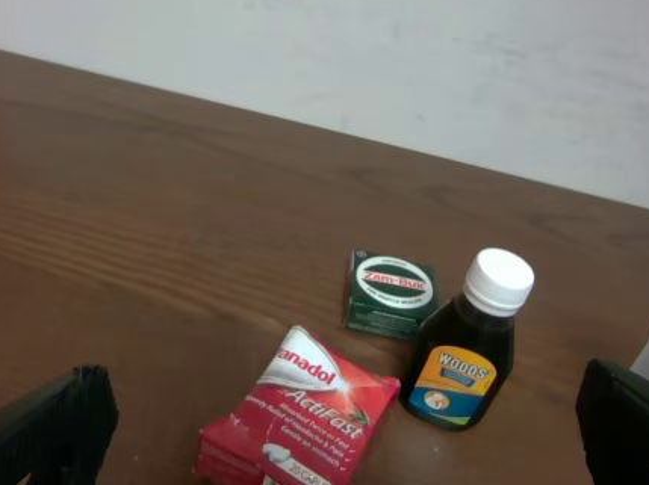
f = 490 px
From the image, the width of the white cap is estimated at twenty-eight millimetres.
Along the camera's viewing axis, the small green box is three hundred thirty-five millimetres out.
